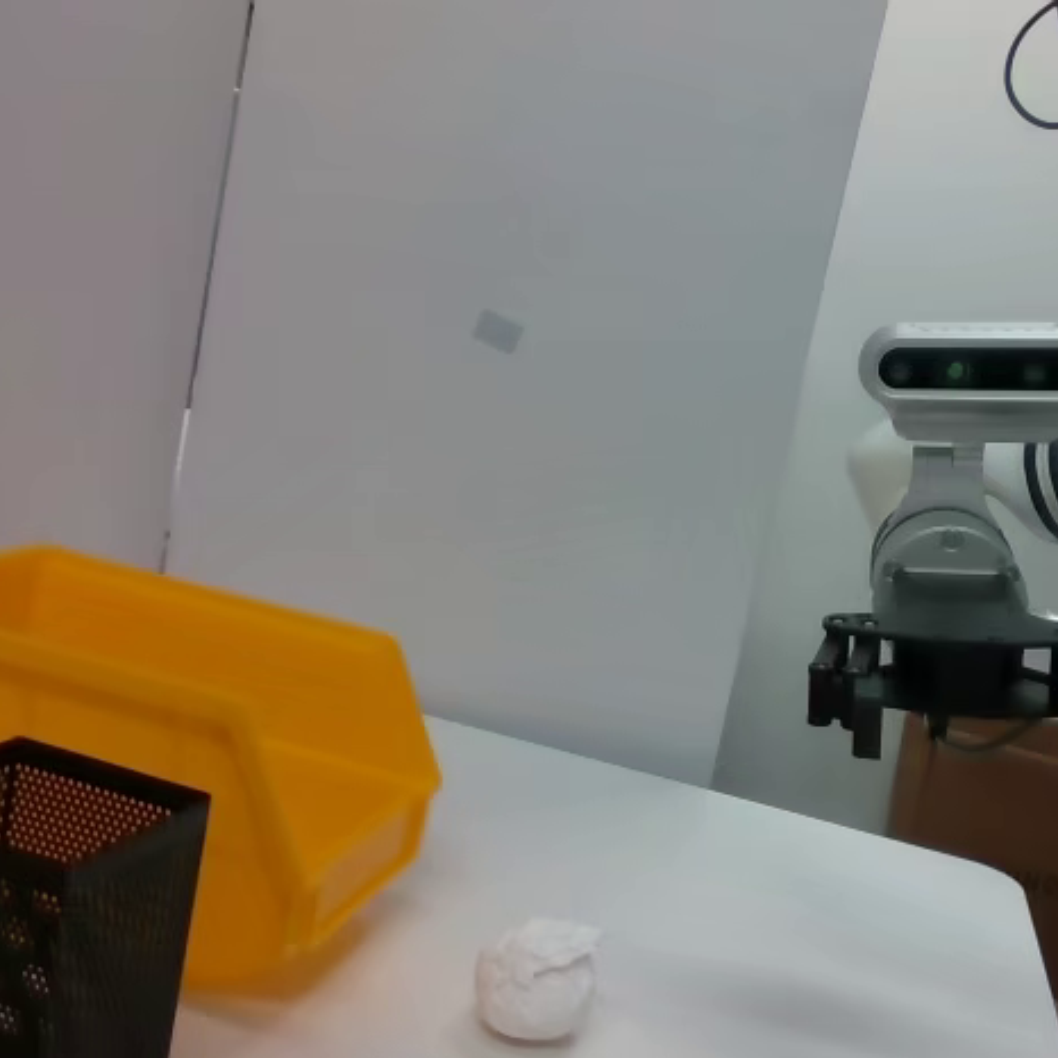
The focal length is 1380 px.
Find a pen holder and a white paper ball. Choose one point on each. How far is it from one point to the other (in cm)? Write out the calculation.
Pen holder: pixel (42, 929), depth ≈ 36.4 cm
White paper ball: pixel (536, 981), depth ≈ 52.6 cm
Offset across the image ≈ 13.5 cm
Depth offset = 52.6 − 36.4 = 16.2 cm
Straight-line distance = √(offset across the image² + depth offset²) = √(13.5² + 16.2²) = 21.1 cm
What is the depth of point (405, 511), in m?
0.919
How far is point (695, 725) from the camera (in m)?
0.918
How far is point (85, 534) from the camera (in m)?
0.838
